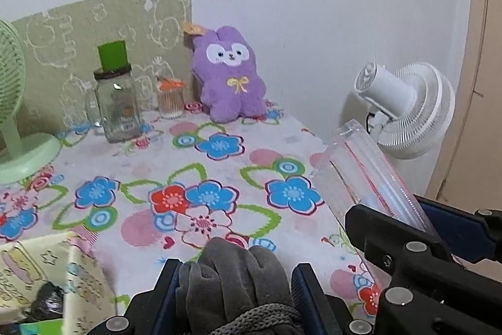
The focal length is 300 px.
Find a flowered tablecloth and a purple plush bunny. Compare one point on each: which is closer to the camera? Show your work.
Flowered tablecloth: at (184, 161), depth ≈ 47.7 cm
Purple plush bunny: at (230, 73), depth ≈ 56.4 cm
Comparison: 47.7 < 56.4
Closer: flowered tablecloth
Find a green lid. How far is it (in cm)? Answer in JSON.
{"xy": [112, 56], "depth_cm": 45.7}
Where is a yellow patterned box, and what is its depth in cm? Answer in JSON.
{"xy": [3, 289], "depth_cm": 21.1}
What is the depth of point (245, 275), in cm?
10.2
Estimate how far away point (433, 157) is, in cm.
114.4
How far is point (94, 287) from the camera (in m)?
0.212
